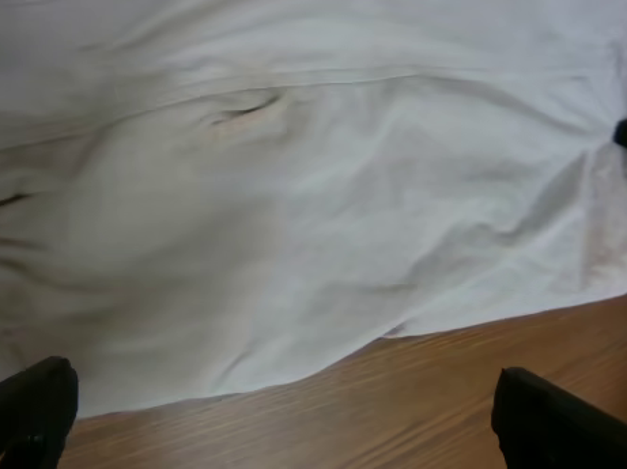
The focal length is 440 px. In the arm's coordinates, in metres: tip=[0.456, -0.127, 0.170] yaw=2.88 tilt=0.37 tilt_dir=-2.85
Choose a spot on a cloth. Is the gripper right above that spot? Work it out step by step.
Cloth: at (207, 178)
Where the gripper would land: (192, 206)
Error right in the image ≈ 0.009 m
Error up in the image ≈ 0.016 m
Image right, in the arm's axes = (cos(yaw), sin(yaw)) = (cos(2.88), sin(2.88)) = (-0.966, 0.259)
Image up, in the arm's axes = (-sin(yaw), cos(yaw)) = (-0.259, -0.966)
Move = error right × image right + error up × image up = 0.009 × (-0.966, 0.259) + 0.016 × (-0.259, -0.966) = (-0.013, -0.013) m
New position = tip + move = (0.456, -0.127) + (-0.013, -0.013) = (0.443, -0.140) m
Distance to move = √((-0.013)² + (-0.013)²) = 0.018 m
Lined up (within 0.02 m)? 0.018 < 0.02, so yes
